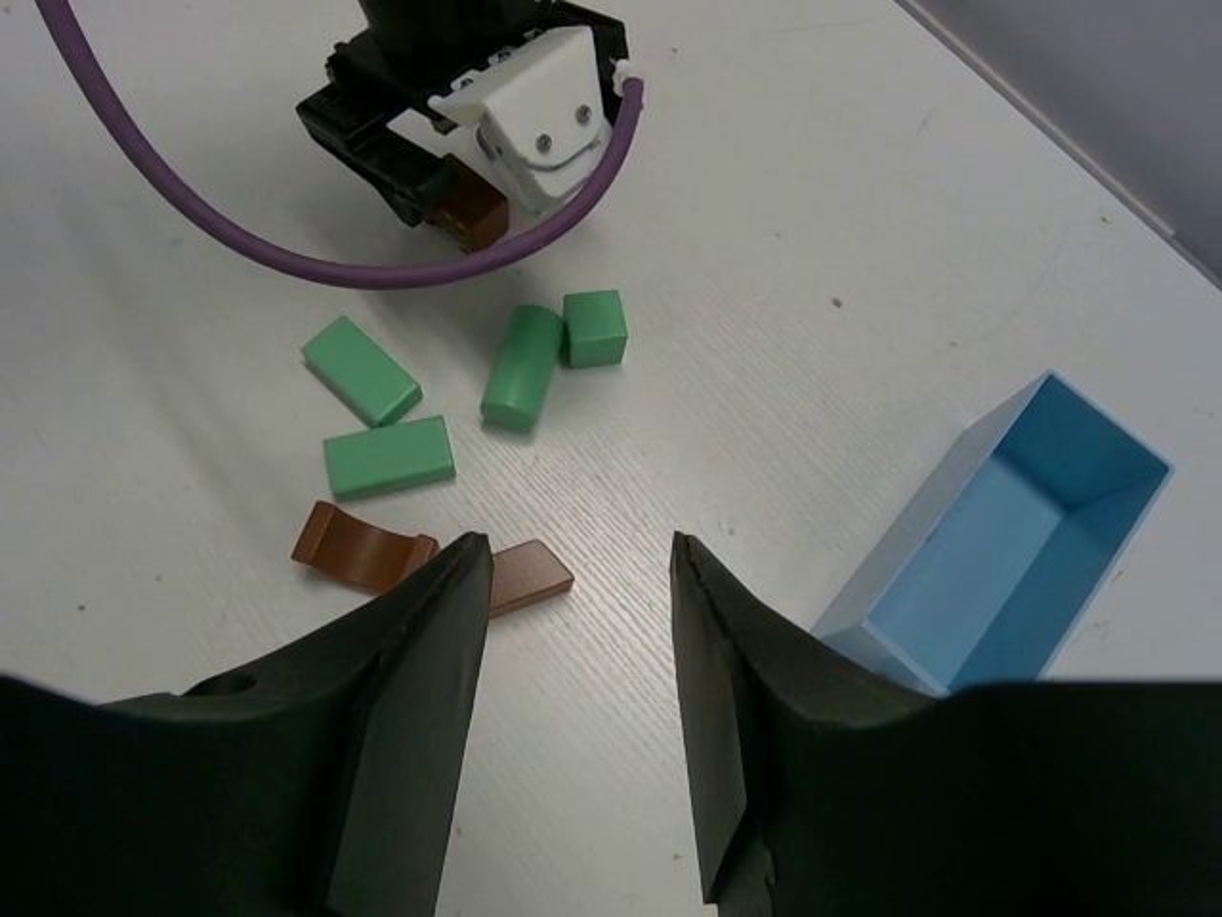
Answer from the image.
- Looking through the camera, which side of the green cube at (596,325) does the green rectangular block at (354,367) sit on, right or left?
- left
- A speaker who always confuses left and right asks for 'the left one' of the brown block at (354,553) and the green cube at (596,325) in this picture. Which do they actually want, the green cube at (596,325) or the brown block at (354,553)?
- the green cube
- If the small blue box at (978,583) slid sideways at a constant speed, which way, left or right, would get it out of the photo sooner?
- right
